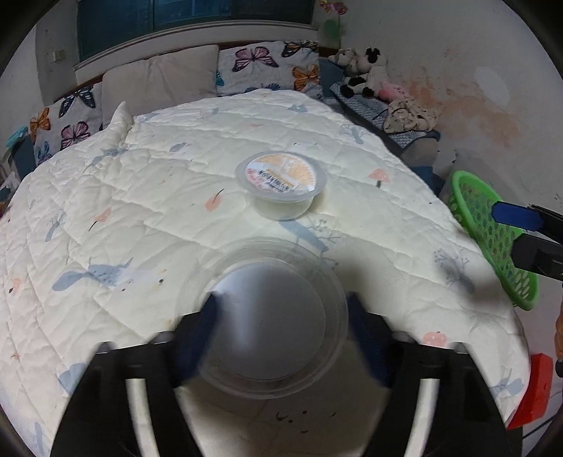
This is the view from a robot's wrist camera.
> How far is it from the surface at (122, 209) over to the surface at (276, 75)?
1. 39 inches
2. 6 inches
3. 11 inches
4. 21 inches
1
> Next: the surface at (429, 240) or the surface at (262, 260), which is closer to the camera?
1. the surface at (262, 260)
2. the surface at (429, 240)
1
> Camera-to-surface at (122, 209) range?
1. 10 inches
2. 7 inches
2
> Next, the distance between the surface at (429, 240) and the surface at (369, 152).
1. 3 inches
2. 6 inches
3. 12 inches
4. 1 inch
2
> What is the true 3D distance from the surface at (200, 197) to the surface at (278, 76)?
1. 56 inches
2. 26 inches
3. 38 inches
3
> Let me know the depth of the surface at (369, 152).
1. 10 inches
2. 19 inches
1
